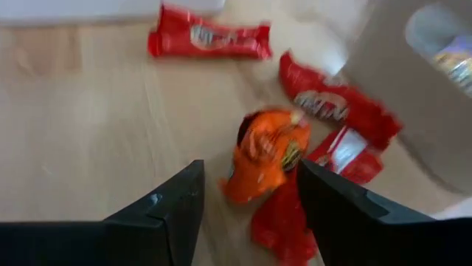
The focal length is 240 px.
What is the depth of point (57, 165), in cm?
11.3
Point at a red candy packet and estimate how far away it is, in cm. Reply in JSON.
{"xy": [187, 36], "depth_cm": 16.3}
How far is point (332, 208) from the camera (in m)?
0.078
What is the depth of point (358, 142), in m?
0.131
